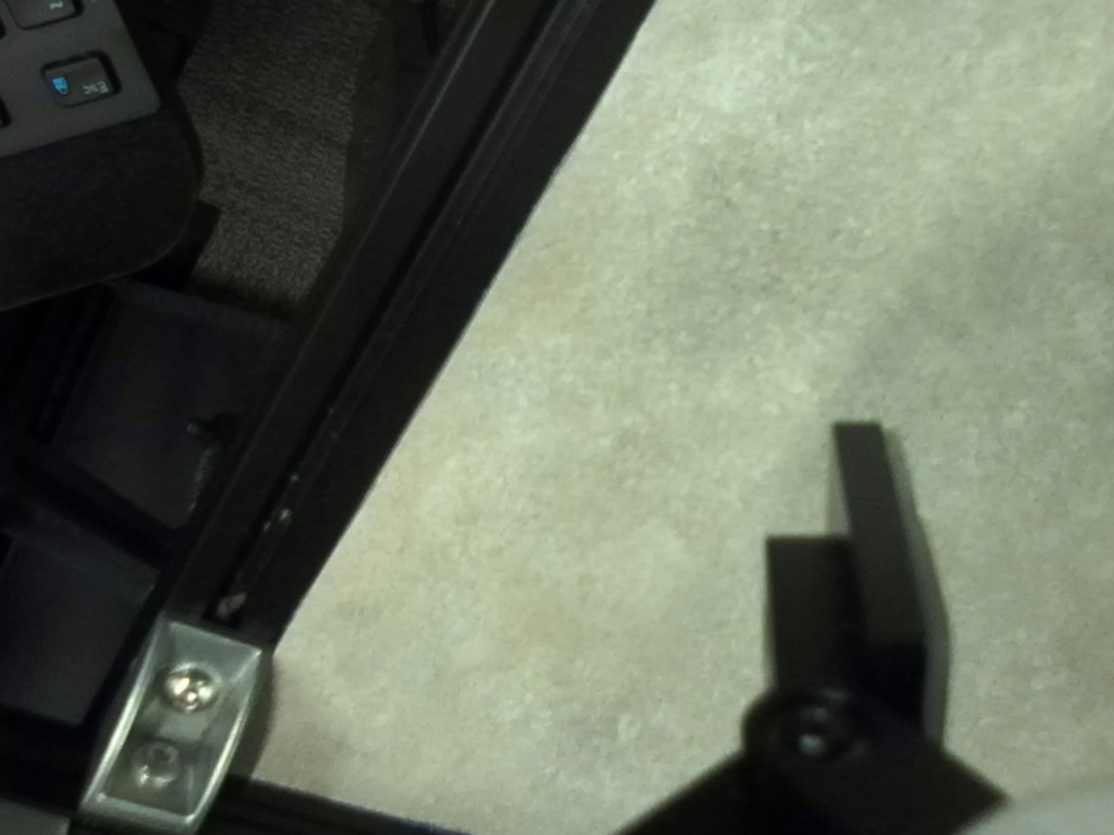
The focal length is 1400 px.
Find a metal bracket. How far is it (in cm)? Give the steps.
Pixel: (171, 739)
Endpoints: (136, 829), (215, 632)
Size in the image = sqrt((215 - 136)**2 + (829 - 632)**2) = 212 px
Actual size ~ 3.4 cm
Distance from the camera = focal length * actual size / size in the image = 1400 * 3.4 / 212 = 22.5 cm
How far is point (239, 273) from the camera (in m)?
1.155
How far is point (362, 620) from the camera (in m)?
0.242
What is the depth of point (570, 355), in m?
0.221
